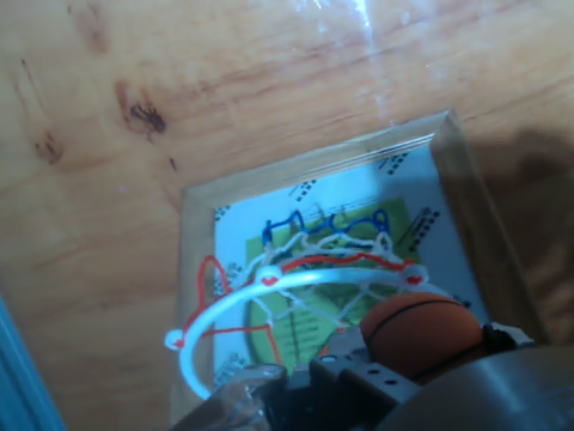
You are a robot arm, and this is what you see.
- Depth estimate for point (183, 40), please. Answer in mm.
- Roughly 486 mm.
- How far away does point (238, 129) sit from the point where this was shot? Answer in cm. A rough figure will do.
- Approximately 50 cm.
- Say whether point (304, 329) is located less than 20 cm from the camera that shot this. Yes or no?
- no
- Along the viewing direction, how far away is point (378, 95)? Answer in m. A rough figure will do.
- I'd say 0.48 m.
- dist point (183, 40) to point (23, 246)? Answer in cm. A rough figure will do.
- Just about 27 cm.
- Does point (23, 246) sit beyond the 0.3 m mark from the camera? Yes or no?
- yes
